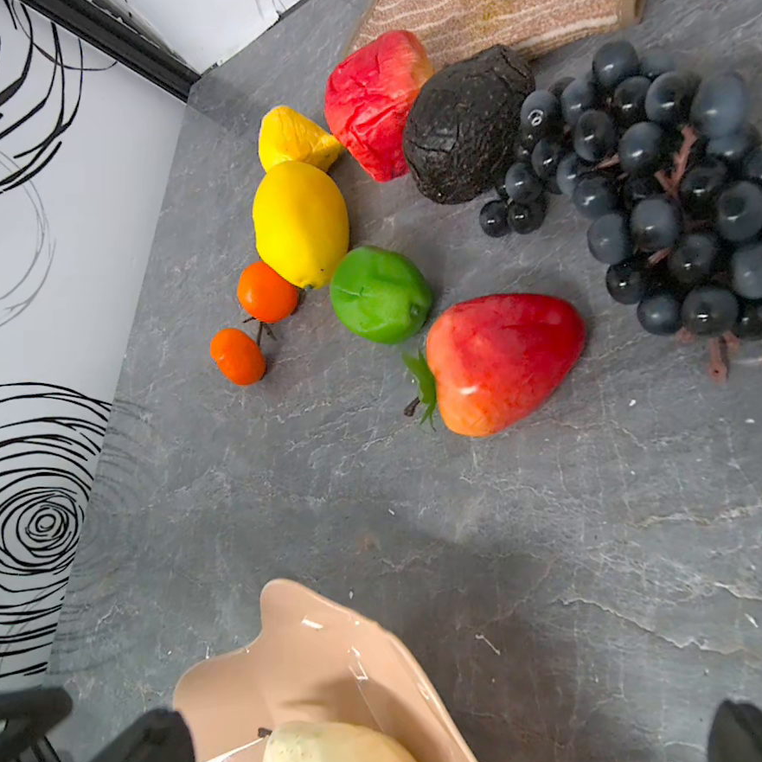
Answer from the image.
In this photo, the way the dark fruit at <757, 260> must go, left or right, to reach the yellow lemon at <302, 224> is left.
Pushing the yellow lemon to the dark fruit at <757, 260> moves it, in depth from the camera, closer
